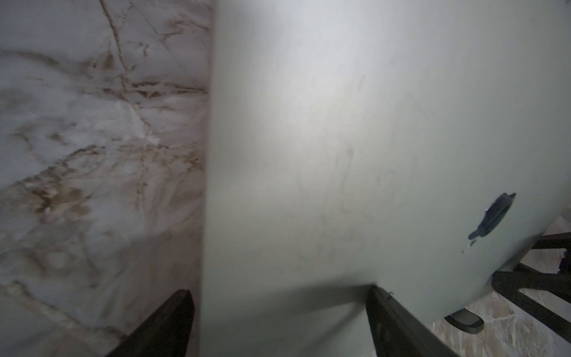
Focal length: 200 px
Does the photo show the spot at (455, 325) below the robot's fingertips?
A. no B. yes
B. yes
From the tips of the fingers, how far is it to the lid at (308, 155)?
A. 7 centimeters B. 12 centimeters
A. 7 centimeters
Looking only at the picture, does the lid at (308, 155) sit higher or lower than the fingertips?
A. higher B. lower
A. higher
